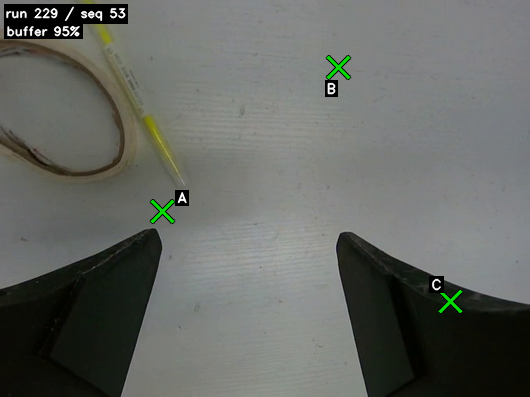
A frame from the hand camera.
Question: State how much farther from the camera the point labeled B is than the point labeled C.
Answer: My estimate is 18.0 cm.

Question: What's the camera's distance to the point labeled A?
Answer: Roughly 23.1 cm.

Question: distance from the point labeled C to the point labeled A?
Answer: About 19.7 cm apart.

